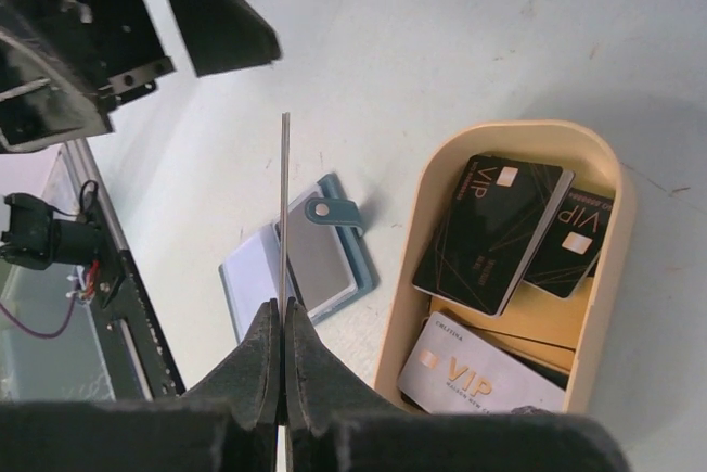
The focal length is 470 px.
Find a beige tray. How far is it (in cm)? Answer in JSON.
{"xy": [560, 143], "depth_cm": 22.9}
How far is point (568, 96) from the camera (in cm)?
25.7
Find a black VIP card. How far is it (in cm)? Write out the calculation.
Location: (563, 263)
Endpoints: (549, 292), (597, 195)
Apparent size = √((597 - 549)² + (292 - 195)²) = 108 px
True size ≈ 5.3 cm
Distance = focal length × true size / apparent size = 470 × 5.3 / 108 = 23.1 cm
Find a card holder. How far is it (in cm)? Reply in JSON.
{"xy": [330, 277], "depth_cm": 35.4}
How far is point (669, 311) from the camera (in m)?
0.21
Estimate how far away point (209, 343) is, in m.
0.47
